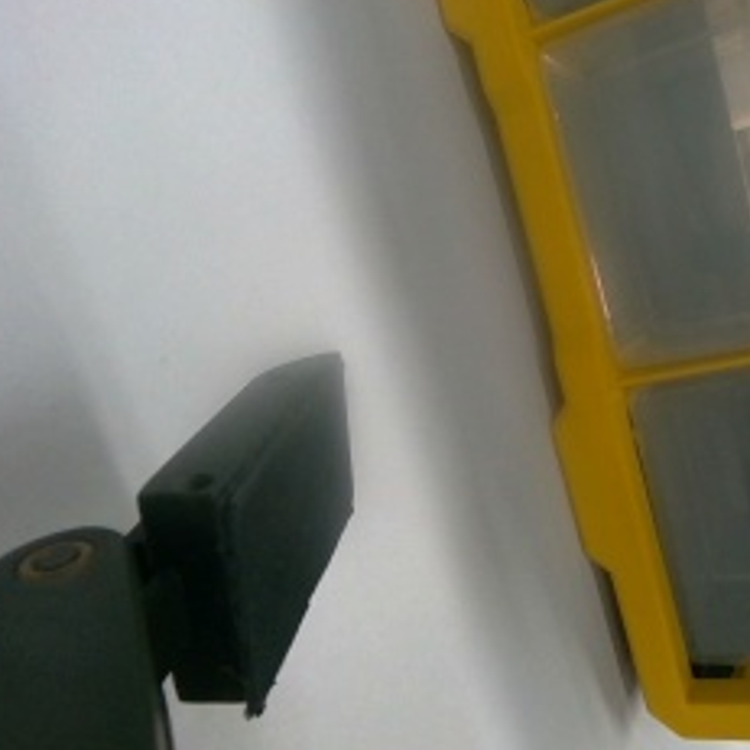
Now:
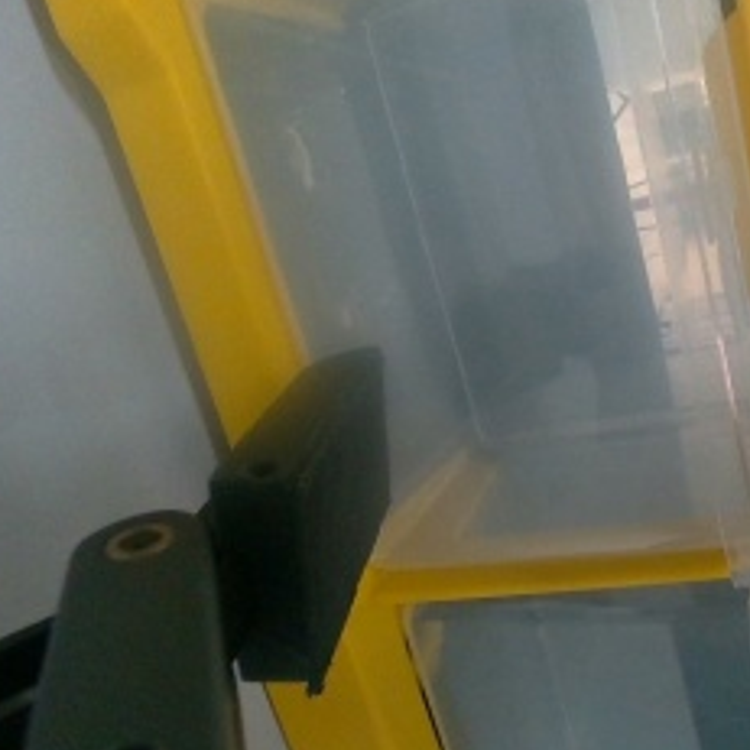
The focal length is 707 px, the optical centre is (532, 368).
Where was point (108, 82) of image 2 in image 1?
[504, 112]
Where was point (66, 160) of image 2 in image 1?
[477, 150]
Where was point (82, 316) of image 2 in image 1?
[486, 224]
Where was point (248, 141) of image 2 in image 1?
[565, 139]
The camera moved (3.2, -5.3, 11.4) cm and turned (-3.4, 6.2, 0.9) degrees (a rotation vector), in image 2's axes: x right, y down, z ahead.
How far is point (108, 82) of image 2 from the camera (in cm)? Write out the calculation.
Match in image 1: (504, 112)
Lens distortion: small
Corrected for the turn = (504, 112) rotated by (3.4, -6.2, -0.9) degrees = (421, 61)
Disparity in x = 421 - 108 = 313 px
Pixels from centre = 421 - 532 = -111 px
Depth = (focal length * move right - pixels from centre * move ahead) / disparity = (707 * 3.2 - (-111) * 11.4) / 313 = (2262.4 - (-1265.4)) / 313 = 3527.8 / 313 = 11.3 cm
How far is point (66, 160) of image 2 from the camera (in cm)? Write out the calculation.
Match in image 1: (477, 150)
Lens distortion: small
Corrected for the turn = (477, 150) rotated by (3.4, -6.2, -0.9) degrees = (393, 101)
Disparity in x = 393 - 66 = 327 px
Pixels from centre = 393 - 532 = -139 px
Depth = (focal length * move right - pixels from centre * move ahead) / disparity = (707 * 3.2 - (-139) * 11.4) / 327 = (2262.4 - (-1584.6)) / 327 = 3847 / 327 = 11.8 cm
